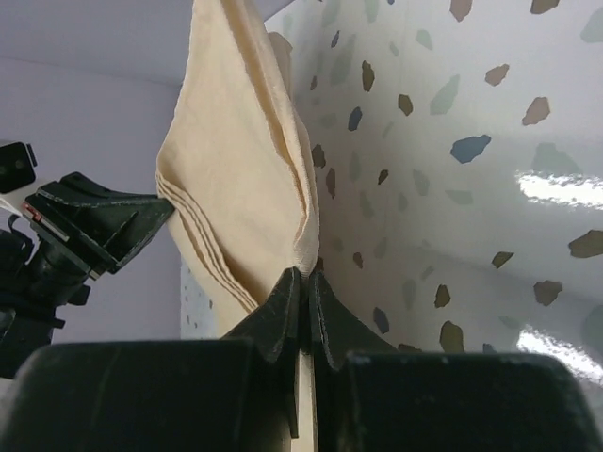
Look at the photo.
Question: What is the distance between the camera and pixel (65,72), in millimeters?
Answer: Its depth is about 645 millimeters.

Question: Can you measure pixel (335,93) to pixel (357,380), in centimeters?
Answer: Roughly 23.6 centimeters in a straight line.

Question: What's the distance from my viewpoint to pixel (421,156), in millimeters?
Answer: Maybe 184 millimeters.

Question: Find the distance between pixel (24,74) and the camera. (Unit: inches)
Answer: 24.4 inches from the camera.

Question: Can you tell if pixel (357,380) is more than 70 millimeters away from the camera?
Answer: no

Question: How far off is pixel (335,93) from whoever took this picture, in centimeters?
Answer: Approximately 24.6 centimeters.

